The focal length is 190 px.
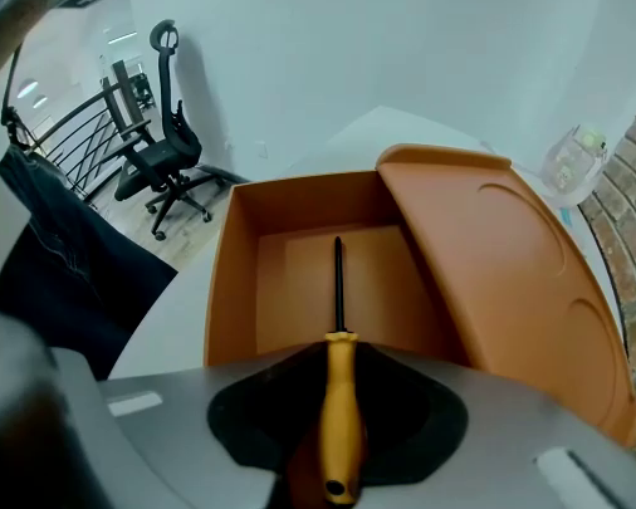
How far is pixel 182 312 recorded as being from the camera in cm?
13.9

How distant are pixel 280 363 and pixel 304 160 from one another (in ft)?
0.814

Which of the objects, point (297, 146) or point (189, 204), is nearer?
point (297, 146)

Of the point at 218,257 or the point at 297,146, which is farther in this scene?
the point at 297,146

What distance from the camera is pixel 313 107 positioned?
0.645m

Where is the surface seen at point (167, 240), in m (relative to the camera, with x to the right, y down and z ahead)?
(-0.983, -0.084, 1.087)

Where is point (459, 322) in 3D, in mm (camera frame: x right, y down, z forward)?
(56, 28, 61)

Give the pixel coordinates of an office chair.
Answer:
(164, 148)

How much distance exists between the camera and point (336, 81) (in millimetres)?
527

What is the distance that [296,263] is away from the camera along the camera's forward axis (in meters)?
0.152

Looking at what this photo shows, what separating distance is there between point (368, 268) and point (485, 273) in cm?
8.5

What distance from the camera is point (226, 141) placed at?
3.364 feet

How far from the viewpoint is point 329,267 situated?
0.148m

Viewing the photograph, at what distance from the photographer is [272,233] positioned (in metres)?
0.167

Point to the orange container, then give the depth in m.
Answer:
[229, 298], 0.102 m

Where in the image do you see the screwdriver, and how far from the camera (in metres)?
[339, 417], 0.091 metres

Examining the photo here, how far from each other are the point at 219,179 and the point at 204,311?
142.4cm

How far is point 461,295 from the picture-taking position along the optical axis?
66mm

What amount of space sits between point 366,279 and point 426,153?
104 mm

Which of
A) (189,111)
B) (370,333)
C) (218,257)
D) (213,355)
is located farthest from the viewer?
(189,111)
